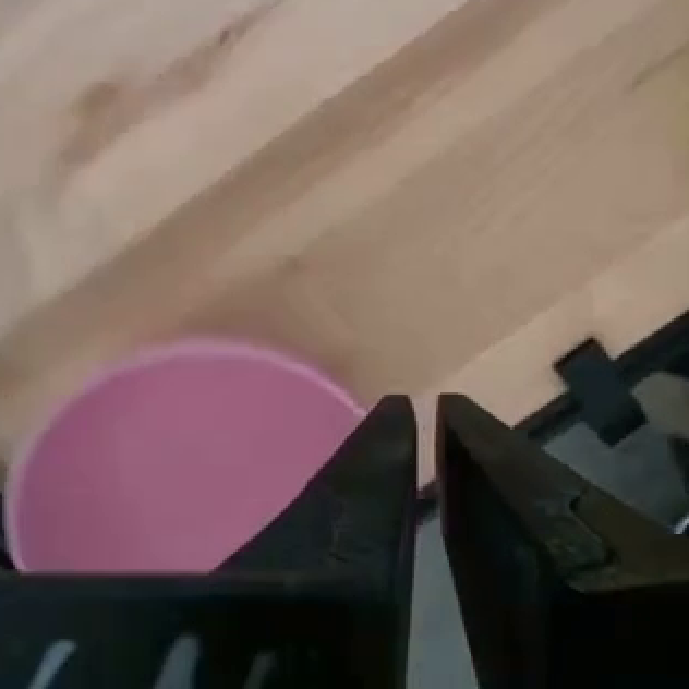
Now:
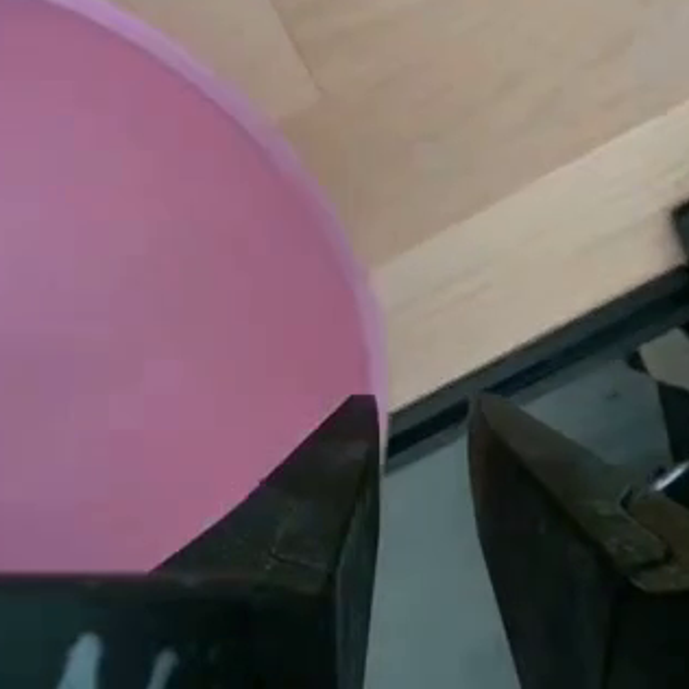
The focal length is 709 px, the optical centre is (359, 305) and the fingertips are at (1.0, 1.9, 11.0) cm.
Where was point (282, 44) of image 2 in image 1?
[331, 314]
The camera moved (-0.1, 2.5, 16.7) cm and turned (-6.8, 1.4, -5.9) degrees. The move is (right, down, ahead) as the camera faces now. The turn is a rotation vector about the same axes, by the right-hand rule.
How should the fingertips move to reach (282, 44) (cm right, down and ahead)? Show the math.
Same point in image 1: (331, 314)
Lens distortion: small
Without the rotation = (331, 314) rotated by (6.8, -1.4, 5.9) degrees = (317, 226)
Disparity in y = 226 - 44 = 182 px
Pixels from centre = 226 - 305 = -79 px
Depth = (focal length * move down - pixels from centre * move ahead) / disparity = (709 * 2.5 - (-79) * 16.7) / 182 = (1772.5 - (-1319.3)) / 182 = 3091.8 / 182 = 17.0 cm
Right of the camera = (x - centre x) * depth / focal length = (282 - 359) * 17.0 / 709 = -1.8 cm
Down from the camera = (y - centre y) * depth / focal length = (44 - 305) * 17.0 / 709 = -6.3 cm
From the fingertips = (right, down, depth) - fingertips = (-1.8, -6.3, 17.0) - (1.0, 1.9, 11.0) = (-2.8, -8.2, 6.0) cm
Between the fingers? no
